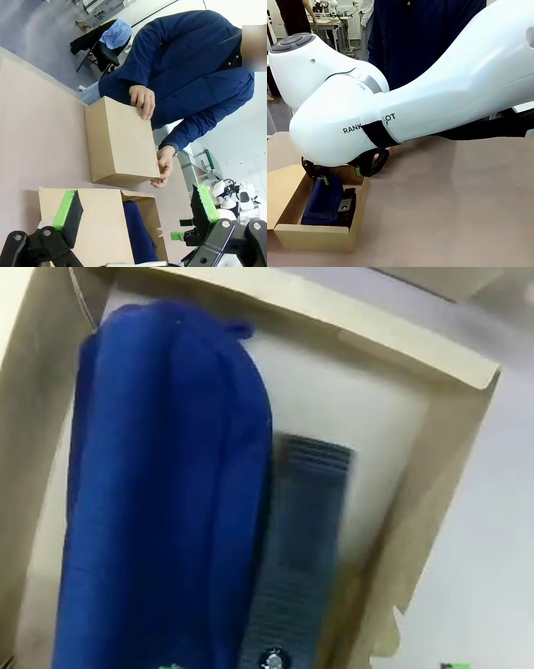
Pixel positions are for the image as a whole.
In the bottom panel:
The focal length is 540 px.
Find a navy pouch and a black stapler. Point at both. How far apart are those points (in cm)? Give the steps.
Navy pouch: at (163, 524), depth: about 22.3 cm
Black stapler: at (295, 576), depth: about 25.2 cm
Difference in the image plane: about 6.0 cm
Depth difference = 25.2 - 22.3 = 2.9 cm
Total distance = sqrt(difference in the image plane^2 + depth difference^2) = sqrt(6.0^2 + 2.9^2) = 6.7 cm
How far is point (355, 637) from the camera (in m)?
0.27
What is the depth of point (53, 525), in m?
0.28
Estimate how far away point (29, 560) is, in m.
0.28
